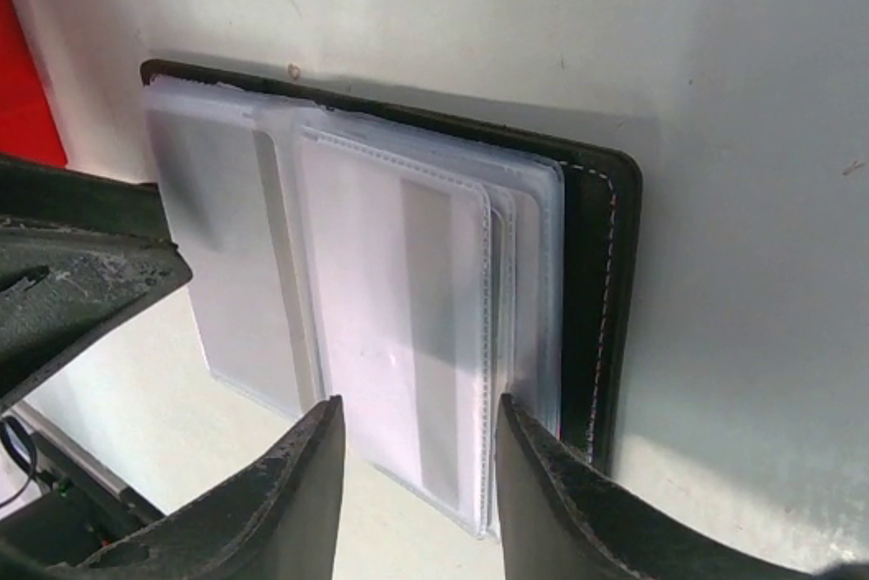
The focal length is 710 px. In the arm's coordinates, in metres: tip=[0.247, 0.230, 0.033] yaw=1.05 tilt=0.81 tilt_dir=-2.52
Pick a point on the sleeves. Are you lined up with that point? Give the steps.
Sleeves: at (405, 322)
Where the gripper would land, going straight down: (457, 390)
Offset right in the picture: about -0.015 m
Offset up in the picture: about 0.011 m
Picture right, in the arm's axes = (cos(yaw), sin(yaw)) = (cos(1.05), sin(1.05)) = (0.498, 0.867)
Picture up, in the arm's axes = (-sin(yaw), cos(yaw)) = (-0.867, 0.498)
Move = offset right * picture right + offset up * picture up = -0.015 * (0.498, 0.867) + 0.011 * (-0.867, 0.498) = (-0.017, -0.008) m
Target = tip + move = (0.247, 0.230) + (-0.017, -0.008) = (0.230, 0.222) m
Distance to move = sqrt((-0.017)^2 + (-0.008)^2) = 0.019 m
Lined up (within 0.02 m)? 0.019 < 0.02, so yes
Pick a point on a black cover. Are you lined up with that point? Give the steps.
Black cover: at (594, 272)
Where the gripper would land, going straight down: (457, 390)
Offset right in the picture: about 0.026 m
Offset up in the picture: about 0.037 m
Picture right, in the arm's axes = (cos(yaw), sin(yaw)) = (cos(1.05), sin(1.05)) = (0.498, 0.867)
Picture up, in the arm's axes = (-sin(yaw), cos(yaw)) = (-0.867, 0.498)
Move = offset right * picture right + offset up * picture up = 0.026 * (0.498, 0.867) + 0.037 * (-0.867, 0.498) = (-0.019, 0.041) m
Target = tip + move = (0.247, 0.230) + (-0.019, 0.041) = (0.228, 0.271) m
Distance to move = sqrt((-0.019)^2 + 0.041^2) = 0.045 m
Lined up (within 0.02 m)? 0.045 >= 0.02, so no
